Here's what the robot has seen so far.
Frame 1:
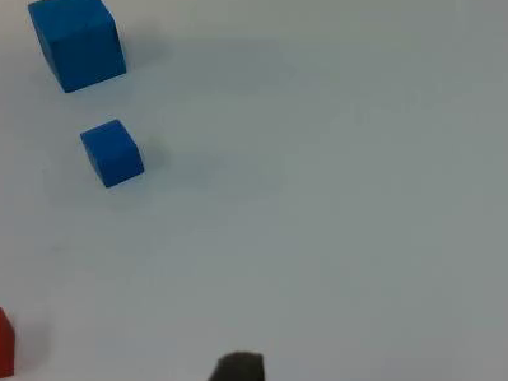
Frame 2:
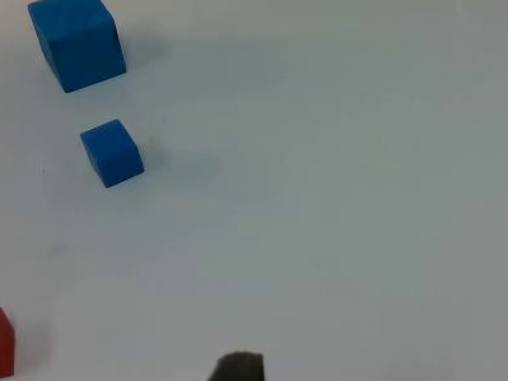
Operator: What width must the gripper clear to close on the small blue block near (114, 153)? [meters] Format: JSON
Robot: {"answer_m": 0.032}
